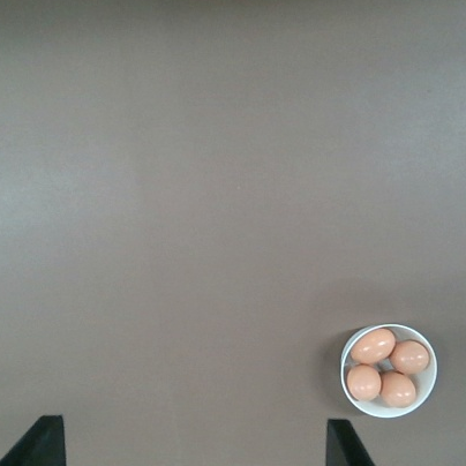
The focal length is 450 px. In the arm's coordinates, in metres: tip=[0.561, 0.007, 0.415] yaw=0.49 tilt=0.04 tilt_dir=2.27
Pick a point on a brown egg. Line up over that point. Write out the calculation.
Brown egg: at (373, 347)
Where the gripper would land: (220, 287)
Gap right in the image ≈ 0.185 m
Gap up in the image ≈ -0.072 m
Image right, in the arm's axes = (cos(yaw), sin(yaw)) = (cos(0.49), sin(0.49)) = (0.882, 0.471)
Image up, in the arm's axes = (-sin(yaw), cos(yaw)) = (-0.471, 0.882)
Move = gap right * image right + gap up * image up = 0.185 * (0.882, 0.471) + (-0.072) * (-0.471, 0.882) = (0.197, 0.024) m
Target = tip + move = (0.561, 0.007) + (0.197, 0.024) = (0.758, 0.031) m
Length of the move = sqrt(0.197^2 + 0.024^2) = 0.198 m
Already lined up (within 0.02 m)? 0.198 >= 0.02, so no
